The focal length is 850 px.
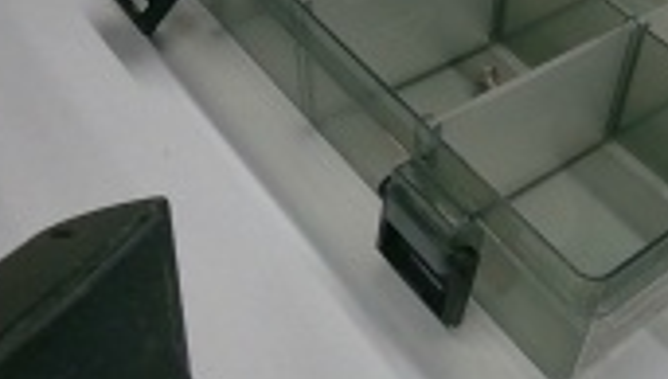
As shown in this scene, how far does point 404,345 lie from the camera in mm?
187

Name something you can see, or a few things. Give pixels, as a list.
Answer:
- small screw (486,72)

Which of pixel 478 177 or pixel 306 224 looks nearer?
pixel 478 177

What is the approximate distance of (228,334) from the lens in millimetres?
192

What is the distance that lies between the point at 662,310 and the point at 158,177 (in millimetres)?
126

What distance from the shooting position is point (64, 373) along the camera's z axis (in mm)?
72

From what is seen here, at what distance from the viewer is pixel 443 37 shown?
0.23 m

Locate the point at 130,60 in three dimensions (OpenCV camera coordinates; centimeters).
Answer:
(-5.4, -3.6, 25.0)

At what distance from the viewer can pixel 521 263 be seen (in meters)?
0.16

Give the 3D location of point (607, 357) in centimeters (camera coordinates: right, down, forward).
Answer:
(6.0, 3.7, 18.1)

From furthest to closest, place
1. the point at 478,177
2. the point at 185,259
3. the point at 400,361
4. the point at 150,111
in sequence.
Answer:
the point at 150,111 > the point at 185,259 > the point at 400,361 > the point at 478,177

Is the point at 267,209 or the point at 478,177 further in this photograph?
the point at 267,209

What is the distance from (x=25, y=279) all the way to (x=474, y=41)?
0.19 meters

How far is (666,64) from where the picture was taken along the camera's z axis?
189mm

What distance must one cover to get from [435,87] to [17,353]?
0.18 m

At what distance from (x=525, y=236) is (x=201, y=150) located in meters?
0.10

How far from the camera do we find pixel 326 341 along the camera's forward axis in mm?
188

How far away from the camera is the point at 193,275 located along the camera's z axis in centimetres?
20.2
